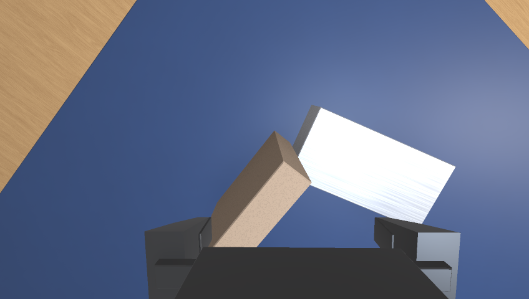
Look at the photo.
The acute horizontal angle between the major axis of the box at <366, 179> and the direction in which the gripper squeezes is 24°.
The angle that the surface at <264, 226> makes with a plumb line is 90°.
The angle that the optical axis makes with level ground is 78°.
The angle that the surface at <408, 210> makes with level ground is 0°.
